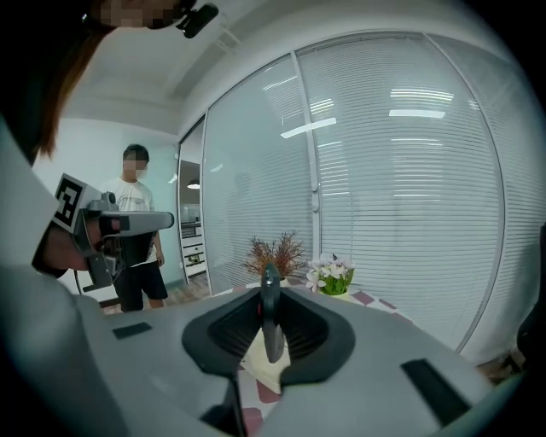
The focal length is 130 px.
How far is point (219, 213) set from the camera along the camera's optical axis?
3.413 feet

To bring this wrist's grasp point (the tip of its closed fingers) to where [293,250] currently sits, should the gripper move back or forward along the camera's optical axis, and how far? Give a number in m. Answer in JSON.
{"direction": "forward", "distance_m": 0.382}

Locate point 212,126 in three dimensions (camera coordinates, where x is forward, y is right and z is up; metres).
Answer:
(1.057, -0.606, 0.971)

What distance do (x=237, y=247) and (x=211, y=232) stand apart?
0.369 meters

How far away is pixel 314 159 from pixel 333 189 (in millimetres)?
184

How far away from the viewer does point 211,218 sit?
3.664 feet

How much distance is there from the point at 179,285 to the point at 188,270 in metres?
0.477

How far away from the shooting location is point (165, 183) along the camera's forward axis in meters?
1.519

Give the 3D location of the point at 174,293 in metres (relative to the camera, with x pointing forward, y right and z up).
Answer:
(1.519, -1.480, -1.058)

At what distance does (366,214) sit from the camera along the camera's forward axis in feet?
1.621

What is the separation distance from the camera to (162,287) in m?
0.820

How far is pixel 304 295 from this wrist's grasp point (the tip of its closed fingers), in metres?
0.037

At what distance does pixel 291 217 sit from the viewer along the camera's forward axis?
0.704 metres

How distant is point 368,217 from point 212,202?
3.787ft

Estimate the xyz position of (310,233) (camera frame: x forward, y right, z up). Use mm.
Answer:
(652, 192, -55)

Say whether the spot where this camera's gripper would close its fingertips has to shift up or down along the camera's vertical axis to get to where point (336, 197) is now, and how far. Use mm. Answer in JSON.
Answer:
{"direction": "up", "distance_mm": 171}

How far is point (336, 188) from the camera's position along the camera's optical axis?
0.556 metres

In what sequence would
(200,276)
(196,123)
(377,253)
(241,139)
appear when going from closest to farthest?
(377,253), (241,139), (196,123), (200,276)

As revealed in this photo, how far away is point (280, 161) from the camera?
70.9 cm

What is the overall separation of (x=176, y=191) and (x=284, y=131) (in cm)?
181.0

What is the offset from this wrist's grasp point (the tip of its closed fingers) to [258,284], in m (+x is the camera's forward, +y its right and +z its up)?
(0.521, -0.070, -0.267)

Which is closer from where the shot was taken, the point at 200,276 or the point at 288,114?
the point at 288,114

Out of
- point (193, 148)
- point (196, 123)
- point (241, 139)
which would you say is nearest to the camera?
point (241, 139)

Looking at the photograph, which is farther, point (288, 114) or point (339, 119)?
point (288, 114)

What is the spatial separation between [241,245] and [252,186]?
43.1 cm

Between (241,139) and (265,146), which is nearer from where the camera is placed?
(265,146)

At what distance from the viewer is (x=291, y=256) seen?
48.4 centimetres
